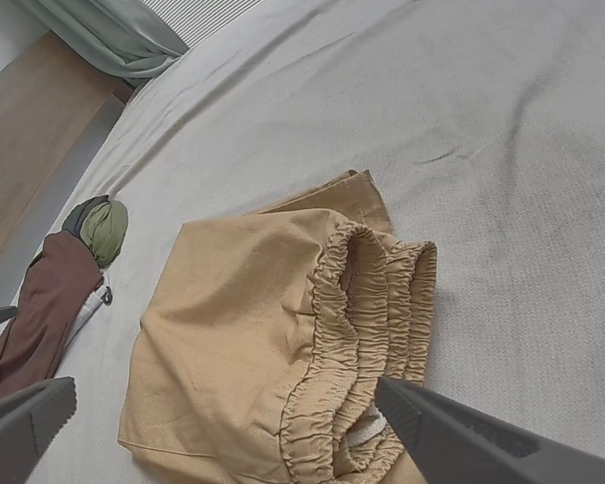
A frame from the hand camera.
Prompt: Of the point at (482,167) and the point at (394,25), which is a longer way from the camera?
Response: the point at (394,25)

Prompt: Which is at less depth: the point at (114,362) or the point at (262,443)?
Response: the point at (262,443)

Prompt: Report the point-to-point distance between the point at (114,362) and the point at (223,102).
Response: 18.5 inches

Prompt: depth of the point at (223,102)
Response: 21.7 inches

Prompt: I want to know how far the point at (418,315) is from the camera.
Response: 7.4 inches

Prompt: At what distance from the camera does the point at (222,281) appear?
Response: 9.8 inches

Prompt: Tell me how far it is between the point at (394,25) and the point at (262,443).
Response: 18.9 inches

